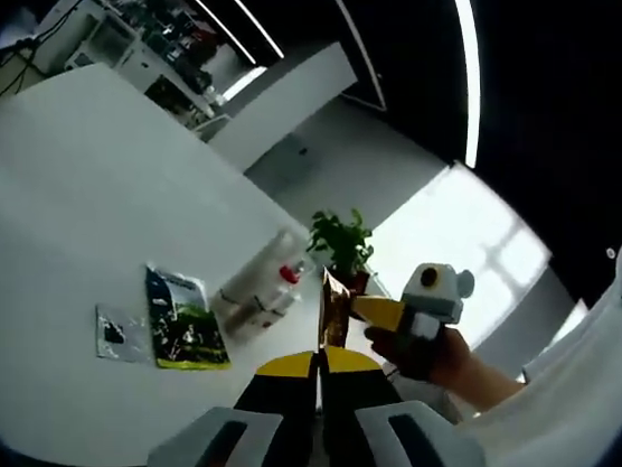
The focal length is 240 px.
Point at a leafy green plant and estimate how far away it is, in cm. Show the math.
Location: (336, 236)
Edge pixels: (310, 244), (366, 242)
Span in the image = √((366 − 310)² + (244 − 242)²) = 56 px
Physical span ≈ 28.2 cm
Distance = focal length × physical span / span in the image = 240 × 28.2 / 56 = 120.9 cm
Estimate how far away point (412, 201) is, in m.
2.599
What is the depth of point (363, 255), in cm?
117.7
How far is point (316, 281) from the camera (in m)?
1.029
